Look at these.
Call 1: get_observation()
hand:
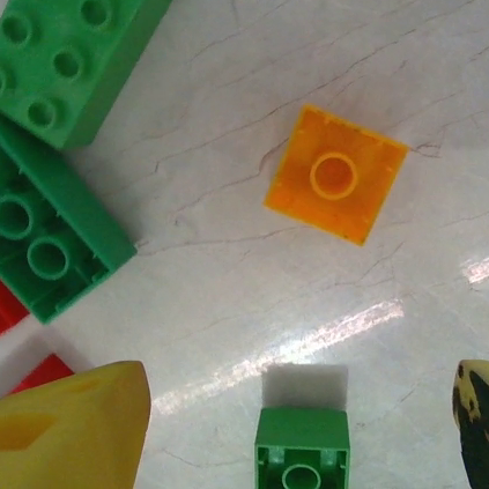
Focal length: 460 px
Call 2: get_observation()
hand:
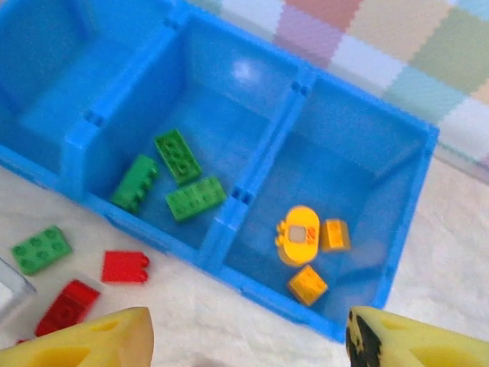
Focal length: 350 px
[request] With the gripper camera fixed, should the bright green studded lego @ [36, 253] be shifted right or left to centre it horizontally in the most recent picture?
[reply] Right
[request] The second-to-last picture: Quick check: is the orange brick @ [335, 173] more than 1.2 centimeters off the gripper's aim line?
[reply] Yes
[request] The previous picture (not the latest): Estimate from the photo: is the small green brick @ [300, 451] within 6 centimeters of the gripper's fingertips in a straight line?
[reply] No
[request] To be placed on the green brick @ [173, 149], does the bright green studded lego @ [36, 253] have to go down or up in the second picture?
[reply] Up
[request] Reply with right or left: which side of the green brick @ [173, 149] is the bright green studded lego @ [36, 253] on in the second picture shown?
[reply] Left
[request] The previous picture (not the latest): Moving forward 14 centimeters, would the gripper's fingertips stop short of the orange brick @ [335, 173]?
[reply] No
